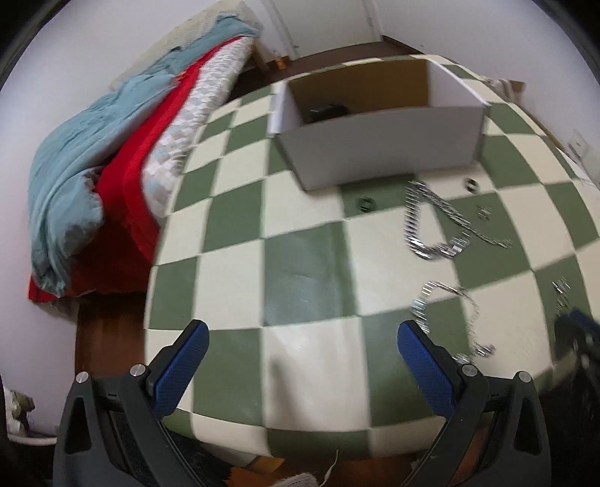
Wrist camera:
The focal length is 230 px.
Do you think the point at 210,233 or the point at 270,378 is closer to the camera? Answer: the point at 270,378
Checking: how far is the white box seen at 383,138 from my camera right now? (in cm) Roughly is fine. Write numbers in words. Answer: sixteen centimetres
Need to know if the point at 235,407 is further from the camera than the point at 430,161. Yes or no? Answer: no
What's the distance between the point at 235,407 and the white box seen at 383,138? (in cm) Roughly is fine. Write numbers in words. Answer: twenty-four centimetres
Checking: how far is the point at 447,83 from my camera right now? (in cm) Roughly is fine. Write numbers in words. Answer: fifteen centimetres
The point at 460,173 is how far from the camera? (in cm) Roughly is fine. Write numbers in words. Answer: seventeen centimetres
